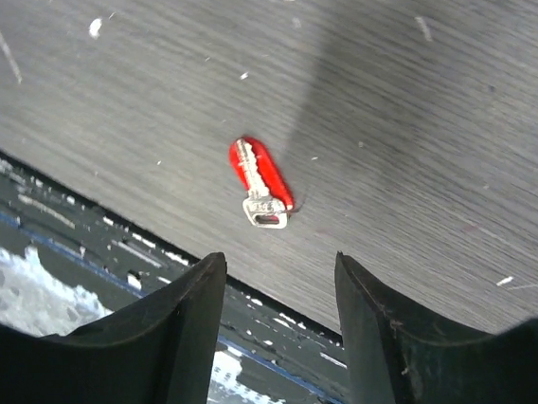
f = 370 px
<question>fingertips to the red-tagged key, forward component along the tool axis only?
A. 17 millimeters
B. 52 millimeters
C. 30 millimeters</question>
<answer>B</answer>
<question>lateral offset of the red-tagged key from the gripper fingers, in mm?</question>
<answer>left by 6 millimeters</answer>
